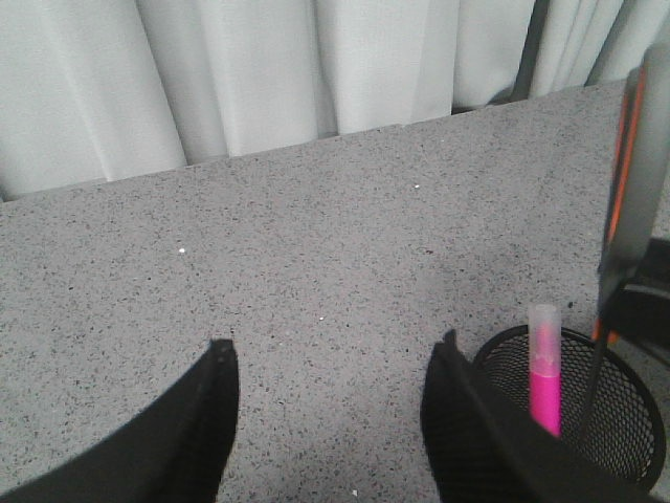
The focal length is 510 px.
Tell me which of the point at (338, 50) and the point at (546, 20) sits nearer to the lens. Tell me briefly.
The point at (338, 50) is nearer the lens.
distance from camera to the point at (532, 115)? Tell me briefly.
About 55.4 centimeters from the camera.
I'm trying to figure out how much farther back the point at (622, 70) is than the point at (345, 244). Any idea? Tell me briefly.
The gap is 18.9 centimeters.
40 centimeters — is the point at (69, 443) closer than that to the camera?
Yes.
